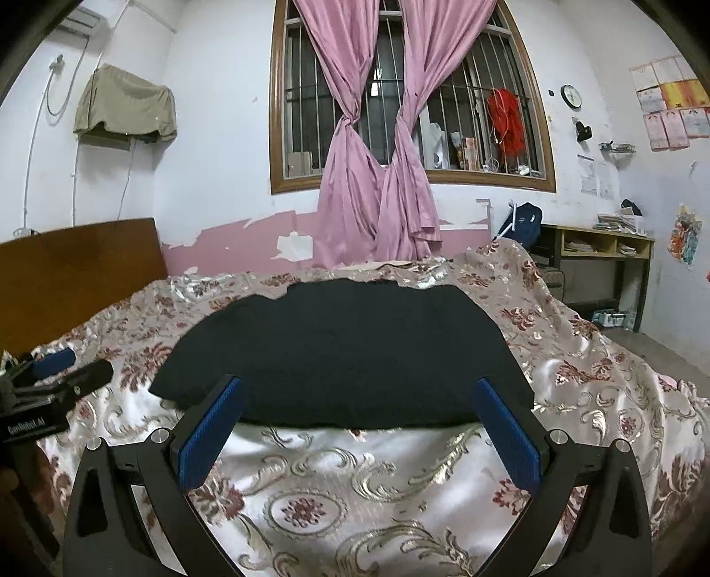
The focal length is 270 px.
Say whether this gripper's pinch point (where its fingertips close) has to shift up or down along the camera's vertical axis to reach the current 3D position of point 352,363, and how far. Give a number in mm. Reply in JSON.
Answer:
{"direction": "down", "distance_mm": 32}

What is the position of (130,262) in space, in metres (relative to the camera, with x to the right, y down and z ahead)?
(-1.303, -0.217, 1.143)

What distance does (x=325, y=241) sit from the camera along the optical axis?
1433 millimetres

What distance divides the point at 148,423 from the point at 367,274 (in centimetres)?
99.6

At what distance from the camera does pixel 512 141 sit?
4.116 ft

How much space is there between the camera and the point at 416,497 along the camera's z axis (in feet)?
0.617

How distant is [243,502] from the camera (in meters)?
0.197

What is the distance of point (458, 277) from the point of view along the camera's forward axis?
1106 mm

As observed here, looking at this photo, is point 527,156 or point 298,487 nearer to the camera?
point 298,487

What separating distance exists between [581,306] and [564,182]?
83.2cm

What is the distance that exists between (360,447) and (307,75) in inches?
72.86

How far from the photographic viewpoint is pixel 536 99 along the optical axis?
44.72 inches

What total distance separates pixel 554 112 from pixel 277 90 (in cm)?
183.4

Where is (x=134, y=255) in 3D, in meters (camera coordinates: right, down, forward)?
(-1.309, -0.261, 1.180)

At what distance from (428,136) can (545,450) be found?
1621 millimetres

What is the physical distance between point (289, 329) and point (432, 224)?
1.164m

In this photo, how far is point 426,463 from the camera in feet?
0.731

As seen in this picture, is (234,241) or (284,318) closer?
(284,318)

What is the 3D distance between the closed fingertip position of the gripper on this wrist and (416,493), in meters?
0.158

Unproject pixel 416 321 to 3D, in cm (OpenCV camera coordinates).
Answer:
(7.5, 2.6, 34.2)

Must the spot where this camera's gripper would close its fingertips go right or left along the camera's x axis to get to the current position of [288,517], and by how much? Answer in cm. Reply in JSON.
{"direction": "left", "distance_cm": 6.5}

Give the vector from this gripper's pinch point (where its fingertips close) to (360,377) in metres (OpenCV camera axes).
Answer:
(0.002, 0.045, 0.147)

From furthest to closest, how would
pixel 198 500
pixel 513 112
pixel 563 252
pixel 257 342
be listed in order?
pixel 513 112 > pixel 563 252 > pixel 257 342 > pixel 198 500

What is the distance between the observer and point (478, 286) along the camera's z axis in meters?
0.999

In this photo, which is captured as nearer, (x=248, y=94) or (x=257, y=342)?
(x=257, y=342)

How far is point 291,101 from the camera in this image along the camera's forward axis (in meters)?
1.294

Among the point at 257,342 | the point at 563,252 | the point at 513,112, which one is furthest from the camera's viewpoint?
the point at 513,112
